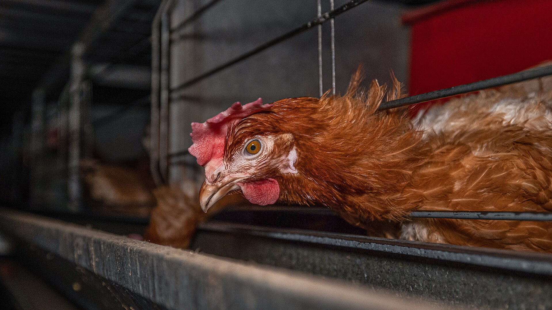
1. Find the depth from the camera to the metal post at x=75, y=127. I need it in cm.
108.8 cm
